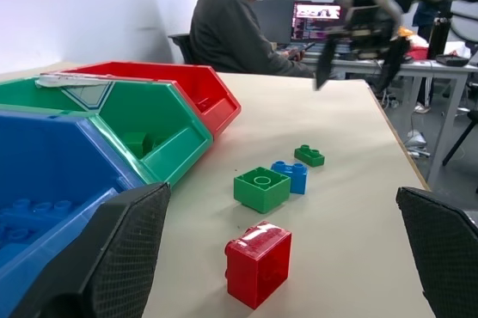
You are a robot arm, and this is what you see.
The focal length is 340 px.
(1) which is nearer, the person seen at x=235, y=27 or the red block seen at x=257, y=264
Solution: The person seen at x=235, y=27 and the red block seen at x=257, y=264 differ in depth, and the closer of them is the red block.
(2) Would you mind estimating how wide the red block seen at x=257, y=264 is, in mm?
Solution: To grasp the red block seen at x=257, y=264, the gripper must open about 46 mm.
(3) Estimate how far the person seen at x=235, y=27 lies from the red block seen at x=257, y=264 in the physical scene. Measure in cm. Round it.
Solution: Taking depth into account, the red block seen at x=257, y=264 and the person seen at x=235, y=27 are 100 cm apart.
